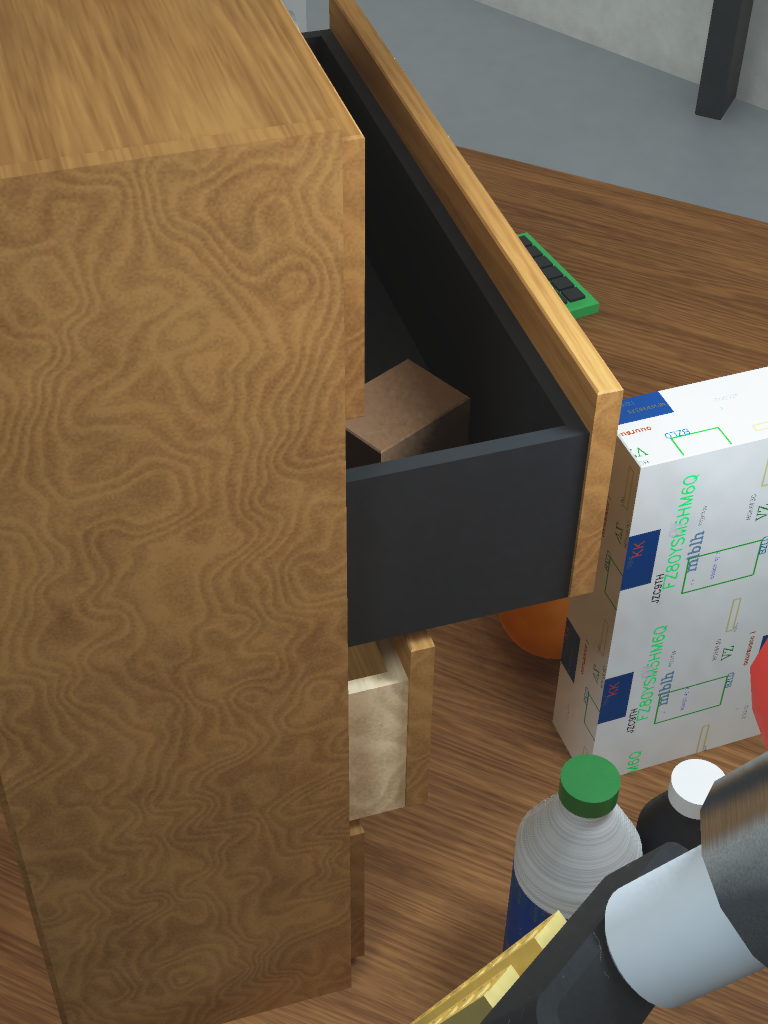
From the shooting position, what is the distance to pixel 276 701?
0.676 metres

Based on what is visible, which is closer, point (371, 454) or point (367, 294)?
point (371, 454)

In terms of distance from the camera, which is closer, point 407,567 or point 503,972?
point 503,972

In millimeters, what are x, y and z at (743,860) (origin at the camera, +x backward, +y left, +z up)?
(-455, -110, -106)

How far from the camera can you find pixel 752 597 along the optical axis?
2.947 feet

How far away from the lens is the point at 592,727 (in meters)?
0.941

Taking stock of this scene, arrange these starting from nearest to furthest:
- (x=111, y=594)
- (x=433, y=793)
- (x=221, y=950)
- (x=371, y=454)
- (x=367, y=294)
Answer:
(x=111, y=594) → (x=371, y=454) → (x=221, y=950) → (x=367, y=294) → (x=433, y=793)

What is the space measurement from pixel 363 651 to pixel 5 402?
0.972 ft

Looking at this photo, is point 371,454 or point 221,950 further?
point 221,950

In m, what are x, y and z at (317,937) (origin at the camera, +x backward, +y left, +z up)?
(-0.820, 0.037, -0.234)

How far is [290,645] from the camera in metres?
0.653

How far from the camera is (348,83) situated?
880 mm

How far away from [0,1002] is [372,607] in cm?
37.1

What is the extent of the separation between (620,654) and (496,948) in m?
0.190

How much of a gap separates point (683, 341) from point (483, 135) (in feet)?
7.214

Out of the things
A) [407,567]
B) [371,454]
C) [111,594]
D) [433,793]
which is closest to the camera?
[111,594]

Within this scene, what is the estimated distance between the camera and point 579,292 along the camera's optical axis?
135.6 cm

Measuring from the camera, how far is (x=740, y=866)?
0.455 m

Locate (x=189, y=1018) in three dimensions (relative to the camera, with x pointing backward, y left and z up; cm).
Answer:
(-83.6, 10.9, -28.4)

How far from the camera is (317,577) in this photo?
63.0cm

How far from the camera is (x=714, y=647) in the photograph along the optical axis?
0.919 metres

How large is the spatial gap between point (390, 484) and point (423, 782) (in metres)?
0.213

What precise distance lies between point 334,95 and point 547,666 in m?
0.594
